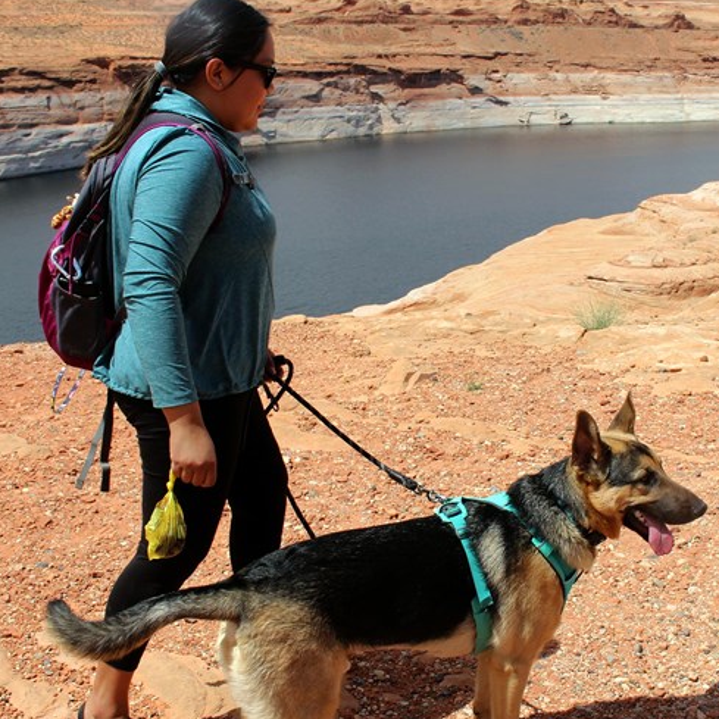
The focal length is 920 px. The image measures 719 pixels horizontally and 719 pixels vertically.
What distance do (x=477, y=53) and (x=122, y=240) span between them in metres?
81.5

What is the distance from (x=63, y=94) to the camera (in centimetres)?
5626

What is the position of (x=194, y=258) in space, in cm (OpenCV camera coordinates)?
(-49, -30, 276)

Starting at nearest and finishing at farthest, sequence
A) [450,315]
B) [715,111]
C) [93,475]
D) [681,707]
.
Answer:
1. [681,707]
2. [93,475]
3. [450,315]
4. [715,111]

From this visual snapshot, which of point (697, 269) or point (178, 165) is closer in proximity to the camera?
point (178, 165)

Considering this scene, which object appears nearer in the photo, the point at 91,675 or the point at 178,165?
the point at 178,165

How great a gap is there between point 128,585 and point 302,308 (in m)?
20.5

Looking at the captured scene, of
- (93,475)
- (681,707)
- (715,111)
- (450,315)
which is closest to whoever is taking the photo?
(681,707)

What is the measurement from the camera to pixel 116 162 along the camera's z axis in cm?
271

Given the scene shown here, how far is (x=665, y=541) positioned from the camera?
125 inches

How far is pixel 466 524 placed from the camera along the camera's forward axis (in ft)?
10.5

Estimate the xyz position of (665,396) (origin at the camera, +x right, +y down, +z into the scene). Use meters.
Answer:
(2.29, 0.28, 6.80)

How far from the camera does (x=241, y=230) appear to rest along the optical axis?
109 inches

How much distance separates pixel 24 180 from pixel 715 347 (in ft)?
164

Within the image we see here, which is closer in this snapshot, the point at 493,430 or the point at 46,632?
the point at 46,632

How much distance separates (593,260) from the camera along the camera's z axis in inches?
611

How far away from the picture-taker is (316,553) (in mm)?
2912

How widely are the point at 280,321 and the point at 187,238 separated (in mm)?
8239

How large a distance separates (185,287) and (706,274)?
38.9ft

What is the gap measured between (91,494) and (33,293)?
22.9m

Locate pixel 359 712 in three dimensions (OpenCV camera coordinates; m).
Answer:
(0.00, 1.43, 3.68)

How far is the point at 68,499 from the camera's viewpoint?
5.50 meters

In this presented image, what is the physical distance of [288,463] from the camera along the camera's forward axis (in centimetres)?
590
